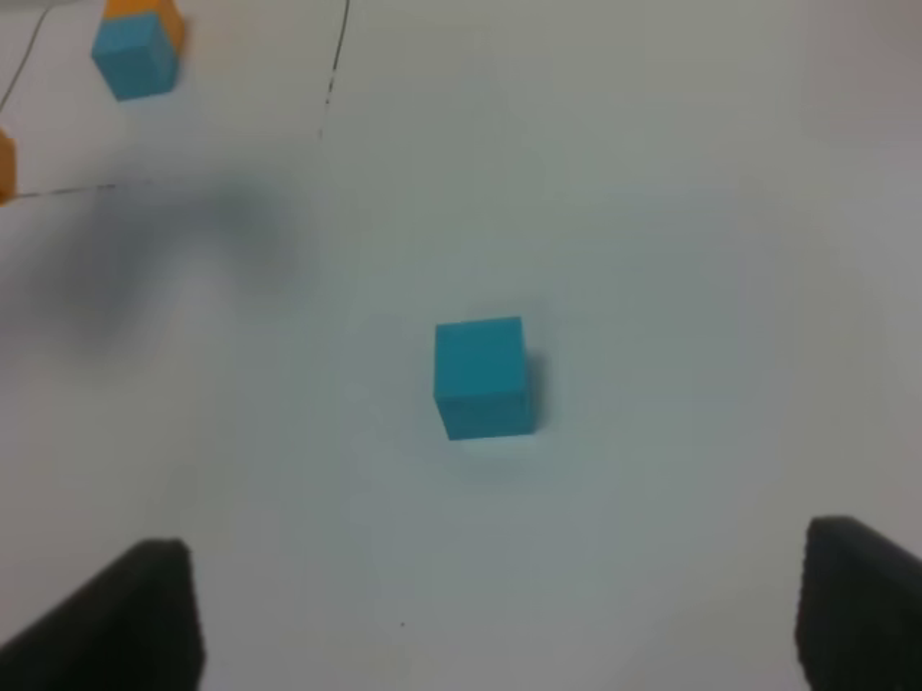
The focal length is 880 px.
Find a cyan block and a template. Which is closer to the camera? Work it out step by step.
Cyan block: pixel (483, 376), depth ≈ 38.7 cm
Template: pixel (137, 51), depth ≈ 58.9 cm
Compare the depths: 38.7 < 58.9
Closer to the camera: cyan block
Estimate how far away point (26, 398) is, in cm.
46.4
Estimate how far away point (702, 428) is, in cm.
40.3
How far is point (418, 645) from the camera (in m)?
0.36
